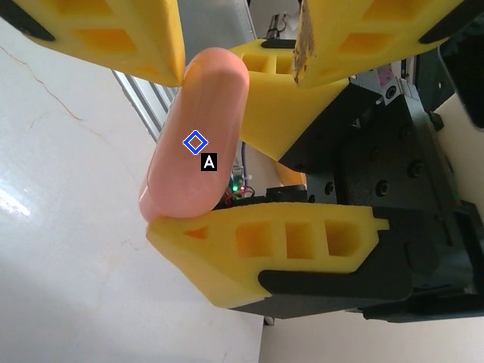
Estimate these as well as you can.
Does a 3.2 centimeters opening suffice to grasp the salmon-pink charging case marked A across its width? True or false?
True.
